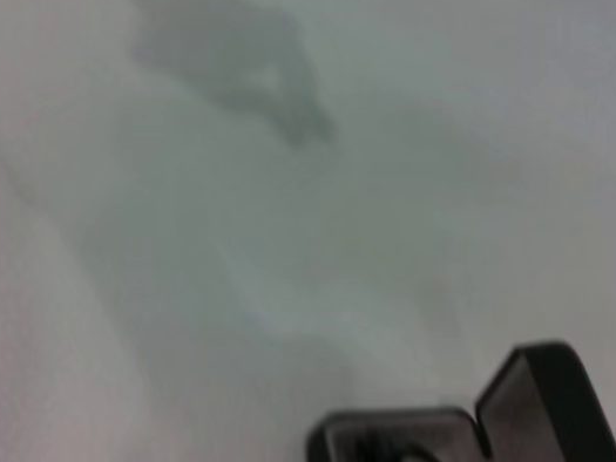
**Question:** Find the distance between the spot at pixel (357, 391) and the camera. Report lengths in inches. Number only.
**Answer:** 11.0

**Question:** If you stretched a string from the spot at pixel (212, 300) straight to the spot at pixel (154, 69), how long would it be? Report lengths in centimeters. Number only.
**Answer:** 11.6

